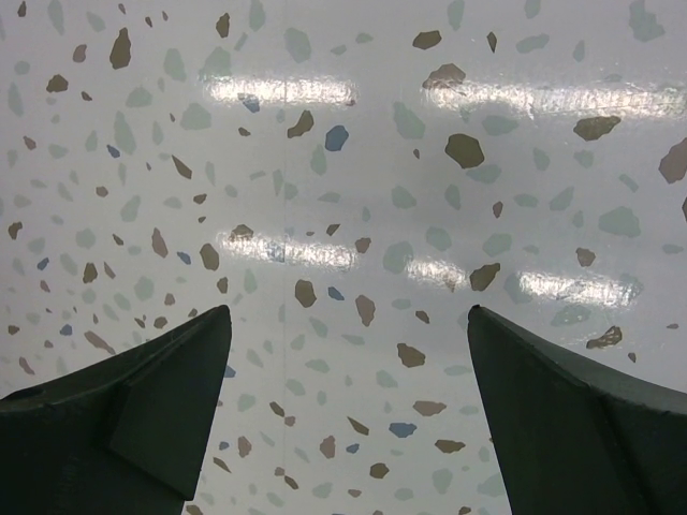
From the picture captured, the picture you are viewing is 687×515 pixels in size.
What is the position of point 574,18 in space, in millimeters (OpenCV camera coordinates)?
(102, -112, 191)

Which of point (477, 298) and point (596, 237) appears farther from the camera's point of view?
point (477, 298)

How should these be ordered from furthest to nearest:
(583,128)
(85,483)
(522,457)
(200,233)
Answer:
1. (200,233)
2. (583,128)
3. (522,457)
4. (85,483)

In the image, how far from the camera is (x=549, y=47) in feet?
0.646

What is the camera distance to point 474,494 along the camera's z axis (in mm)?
283

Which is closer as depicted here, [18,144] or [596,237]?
[596,237]

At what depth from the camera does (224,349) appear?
5.53 inches

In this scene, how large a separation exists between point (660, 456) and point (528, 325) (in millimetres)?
192

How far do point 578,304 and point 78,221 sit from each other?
33.8cm

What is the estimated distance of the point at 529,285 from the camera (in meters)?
0.232

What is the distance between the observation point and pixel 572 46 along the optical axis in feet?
0.637

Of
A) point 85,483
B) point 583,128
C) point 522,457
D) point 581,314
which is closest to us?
point 85,483

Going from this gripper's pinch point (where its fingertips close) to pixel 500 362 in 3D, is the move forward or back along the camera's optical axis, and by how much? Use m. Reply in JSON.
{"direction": "back", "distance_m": 0.034}

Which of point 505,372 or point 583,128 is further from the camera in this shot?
point 583,128

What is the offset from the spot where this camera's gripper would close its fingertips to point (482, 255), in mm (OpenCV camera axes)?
(74, -22, 85)

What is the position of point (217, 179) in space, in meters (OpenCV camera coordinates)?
(-0.085, -0.053, 0.266)

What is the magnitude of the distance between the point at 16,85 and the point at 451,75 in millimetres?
291

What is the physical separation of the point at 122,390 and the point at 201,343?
0.040m

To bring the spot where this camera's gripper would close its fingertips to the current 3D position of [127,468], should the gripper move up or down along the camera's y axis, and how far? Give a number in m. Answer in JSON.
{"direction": "down", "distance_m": 0.022}

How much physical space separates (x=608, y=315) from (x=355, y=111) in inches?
6.93

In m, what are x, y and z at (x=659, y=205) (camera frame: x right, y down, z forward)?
(0.150, -0.029, 0.204)

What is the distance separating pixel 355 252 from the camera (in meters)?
0.255

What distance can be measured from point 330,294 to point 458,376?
9.4 centimetres

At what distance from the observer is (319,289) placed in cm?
26.9

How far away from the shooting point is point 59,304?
339mm

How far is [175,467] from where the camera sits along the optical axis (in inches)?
4.01

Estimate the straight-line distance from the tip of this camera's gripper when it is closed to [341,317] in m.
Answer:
0.122
